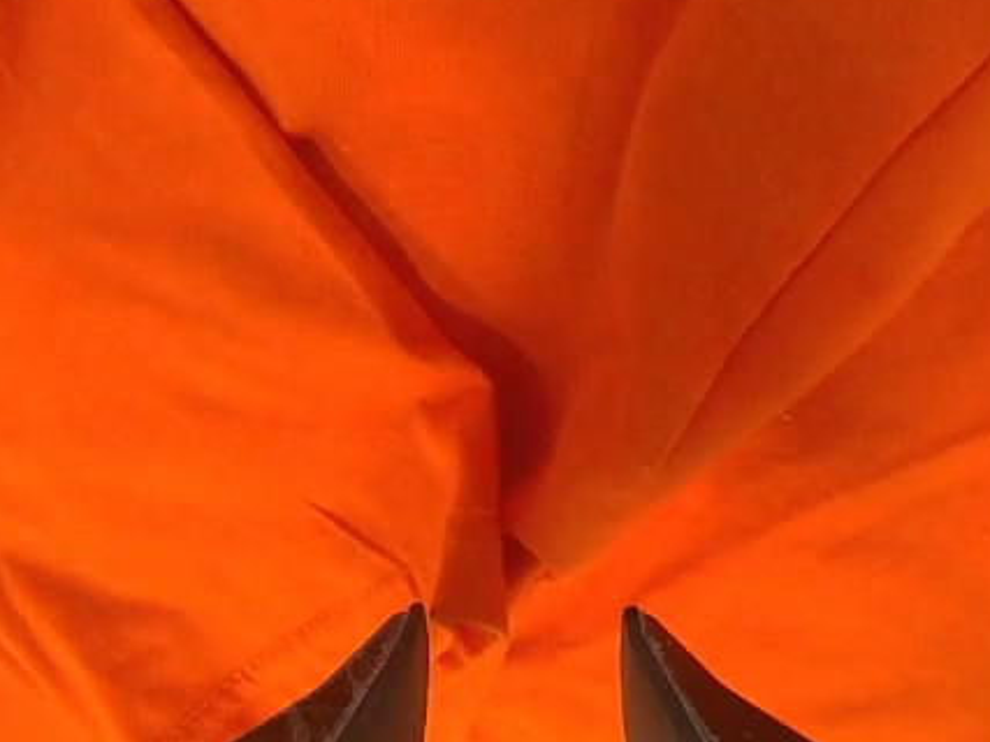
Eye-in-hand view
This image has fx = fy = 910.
> How far is it, along the gripper's heading, from the fingertips to the orange cloth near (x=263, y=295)? Reply in plain English.
6.0 centimetres ahead.
> distance left right from fingers to the orange cloth? Reply in plain English.
It's 4.9 centimetres to the left.
